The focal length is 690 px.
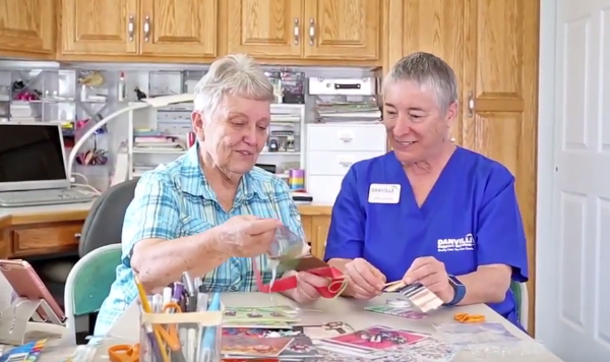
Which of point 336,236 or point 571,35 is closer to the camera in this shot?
point 336,236

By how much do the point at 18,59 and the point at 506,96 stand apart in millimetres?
2336

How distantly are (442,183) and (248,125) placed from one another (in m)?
0.50

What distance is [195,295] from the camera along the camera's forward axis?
2.95 feet

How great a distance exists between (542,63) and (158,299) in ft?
9.54

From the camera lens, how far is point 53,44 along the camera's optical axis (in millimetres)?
3221

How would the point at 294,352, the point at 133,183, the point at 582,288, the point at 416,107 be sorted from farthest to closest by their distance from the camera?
the point at 582,288, the point at 133,183, the point at 416,107, the point at 294,352

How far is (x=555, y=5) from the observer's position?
333cm

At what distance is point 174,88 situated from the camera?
11.8 ft

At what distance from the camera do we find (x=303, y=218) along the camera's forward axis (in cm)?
311

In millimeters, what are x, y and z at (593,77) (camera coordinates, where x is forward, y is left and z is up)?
(3006, -1251, 448)

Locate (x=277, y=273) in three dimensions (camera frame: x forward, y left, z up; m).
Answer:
(1.56, 0.06, -0.21)

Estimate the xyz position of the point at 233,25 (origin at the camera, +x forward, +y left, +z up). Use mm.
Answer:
(3270, 338, 732)

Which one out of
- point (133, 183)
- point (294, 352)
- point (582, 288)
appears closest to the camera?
point (294, 352)

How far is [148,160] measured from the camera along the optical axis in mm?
3555

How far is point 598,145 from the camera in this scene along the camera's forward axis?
296cm

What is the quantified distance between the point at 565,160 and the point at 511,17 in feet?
2.35

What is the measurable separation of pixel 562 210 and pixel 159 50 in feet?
6.76

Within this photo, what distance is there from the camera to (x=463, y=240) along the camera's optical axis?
1.63 metres

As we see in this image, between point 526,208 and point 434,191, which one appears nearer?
point 434,191

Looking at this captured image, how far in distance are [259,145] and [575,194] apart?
209 centimetres

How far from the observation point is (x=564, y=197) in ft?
10.8

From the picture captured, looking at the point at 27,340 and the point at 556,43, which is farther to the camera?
the point at 556,43
